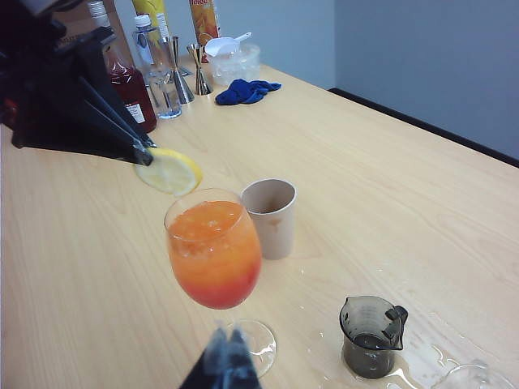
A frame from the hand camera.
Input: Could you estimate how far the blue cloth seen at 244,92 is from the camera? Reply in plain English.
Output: In camera coordinates, the blue cloth seen at 244,92 has a depth of 96.9 cm.
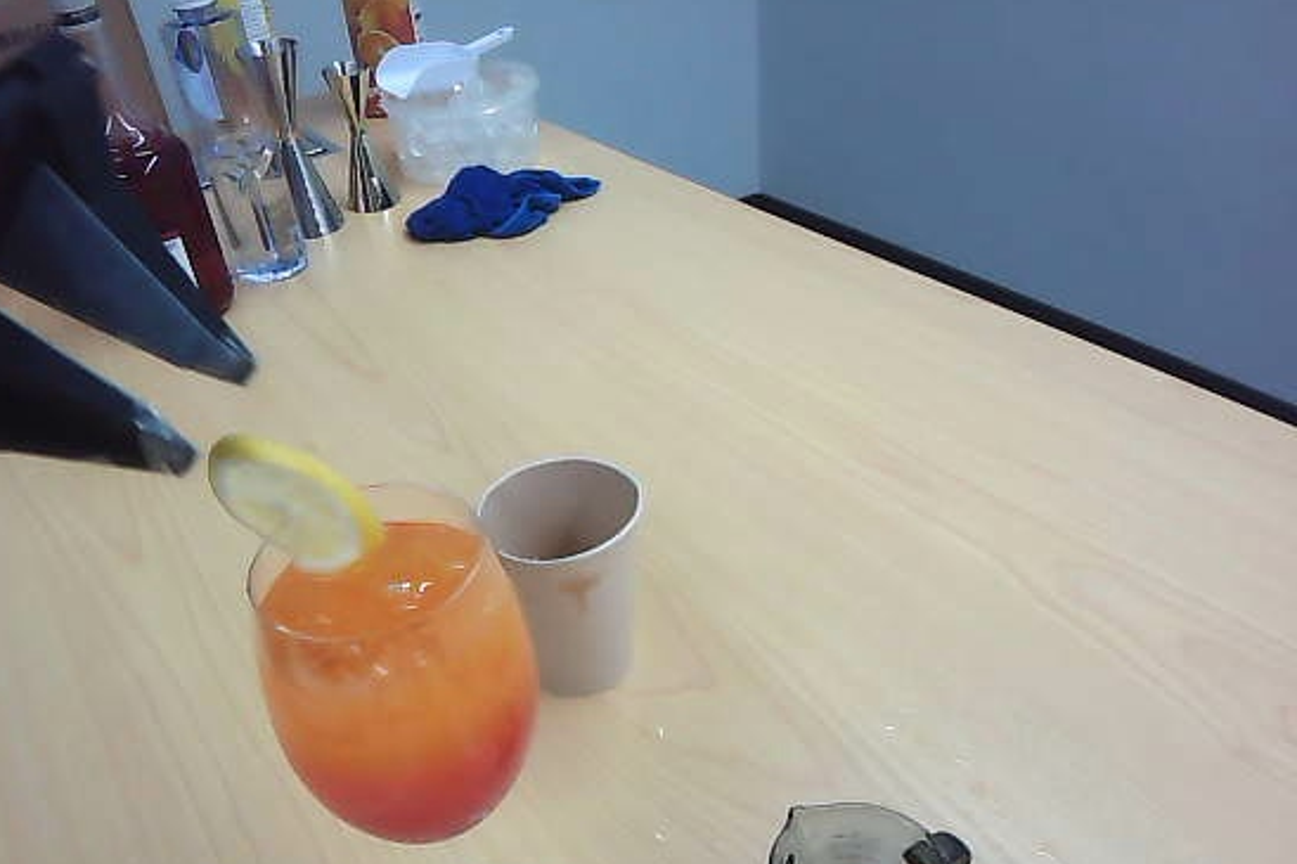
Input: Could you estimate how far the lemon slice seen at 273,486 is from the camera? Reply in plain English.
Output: In camera coordinates, the lemon slice seen at 273,486 has a depth of 29.1 cm.
